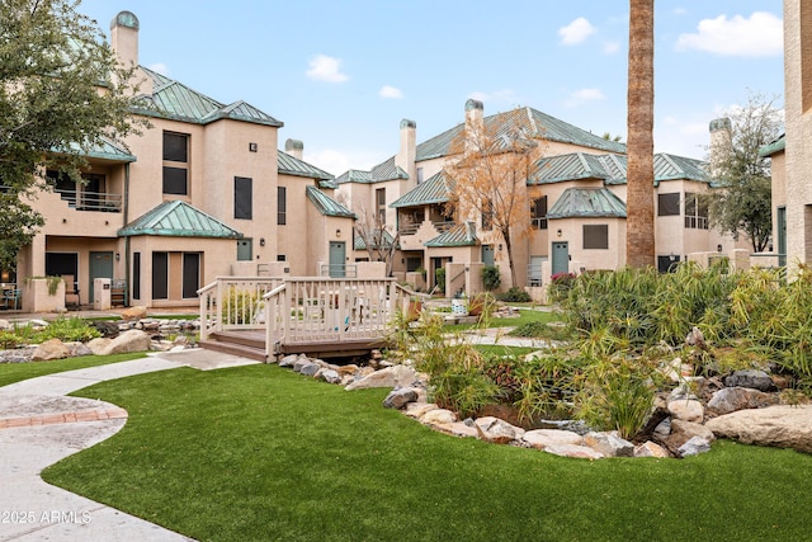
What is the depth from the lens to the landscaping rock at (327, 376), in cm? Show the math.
Opposite edges: (315, 373), (341, 380)
Real size across the view: about 37.8 cm
Size in the image = sqrt((341 - 315)^2 + (380 - 373)^2) = 27 px
Focal length: about 600 px
Distance from the camera = focal length * real size / size in the image = 600 * 37.8 / 27 = 840.0 cm
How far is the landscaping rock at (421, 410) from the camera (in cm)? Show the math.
Opposite edges: (404, 412), (438, 407)
Real size across the view: about 38.7 cm
Size in the image = sqrt((438 - 404)^2 + (412 - 407)^2) = 34 px
Distance from the camera = focal length * real size / size in the image = 600 * 38.7 / 34 = 682.9 cm
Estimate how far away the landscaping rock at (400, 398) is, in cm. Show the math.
Opposite edges: (382, 403), (418, 394)
Real size across the view: about 43.2 cm
Size in the image = sqrt((418 - 382)^2 + (403 - 394)^2) = 37 px
Distance from the camera = focal length * real size / size in the image = 600 * 43.2 / 37 = 700.5 cm
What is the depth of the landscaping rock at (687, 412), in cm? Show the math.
Opposite edges: (666, 407), (704, 412)
Real size across the view: about 41.2 cm
Size in the image = sqrt((704 - 666)^2 + (412 - 407)^2) = 38 px
Distance from the camera = focal length * real size / size in the image = 600 * 41.2 / 38 = 650.5 cm
